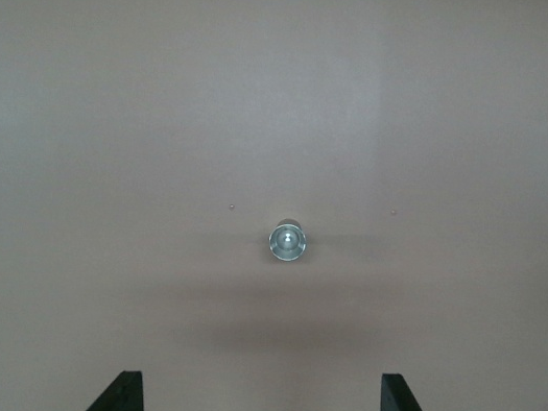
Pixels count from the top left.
### Work out how far the point at column 310, row 274 is from the camera's viewpoint. Give it in millimeters.
645

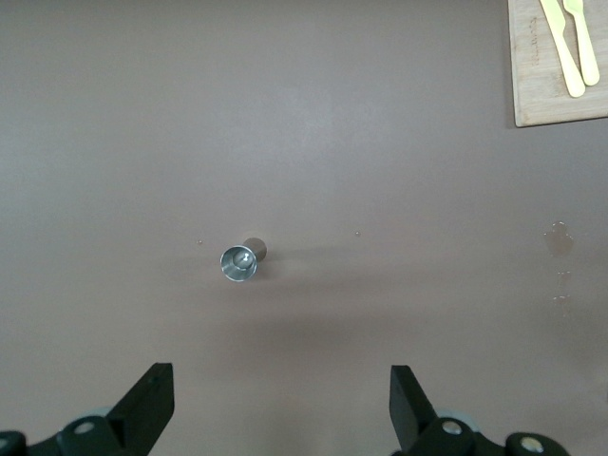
### Work out how far the jigger @ column 239, row 263 is from the camera's viewpoint. Give it in millimeters.
499

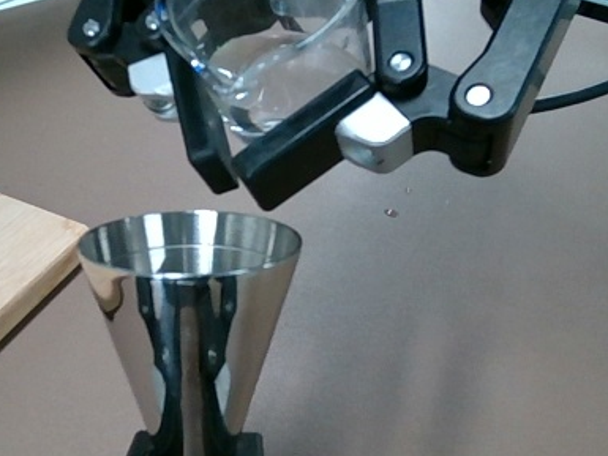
### Work out how far the silver jigger @ column 188, row 311 is from the camera's viewpoint. Give it in millimeters.
114

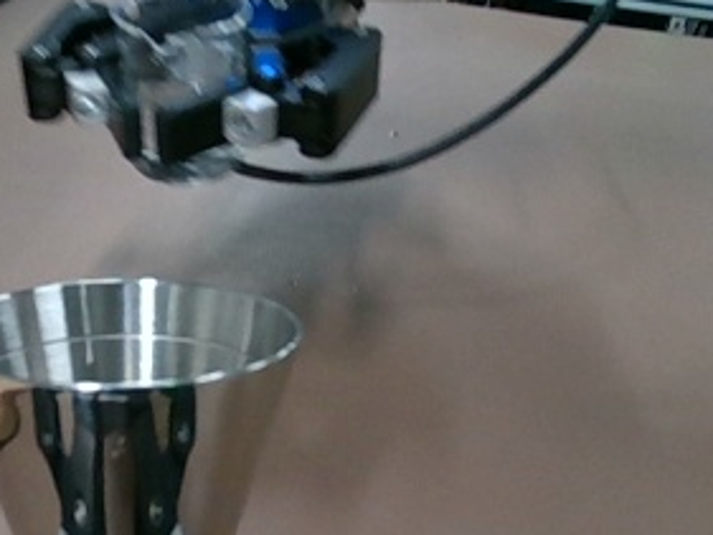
### Work out how far the jigger @ column 115, row 439 is from the camera's viewpoint. Give it in millimeters.
111

